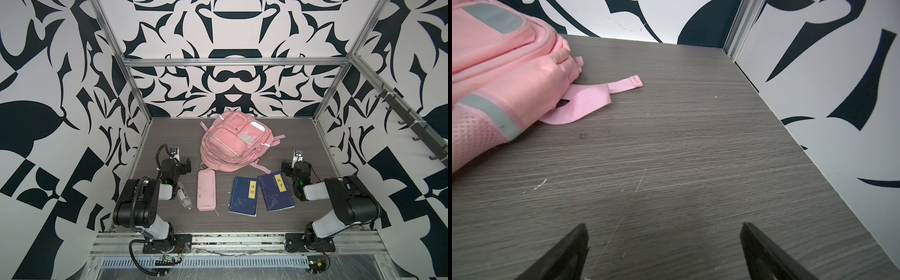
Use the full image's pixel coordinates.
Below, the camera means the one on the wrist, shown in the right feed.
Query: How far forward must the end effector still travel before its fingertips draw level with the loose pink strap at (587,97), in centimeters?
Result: The approach-axis offset between the TCP and the loose pink strap at (587,97) is 13.6cm.
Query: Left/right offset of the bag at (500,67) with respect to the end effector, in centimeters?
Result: I need to move sideways to line up with the bag at (500,67), and the move is 15.6cm to the left.
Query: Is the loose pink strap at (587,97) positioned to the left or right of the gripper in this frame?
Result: The loose pink strap at (587,97) is positioned to the gripper's left.
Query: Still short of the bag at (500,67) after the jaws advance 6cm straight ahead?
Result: yes
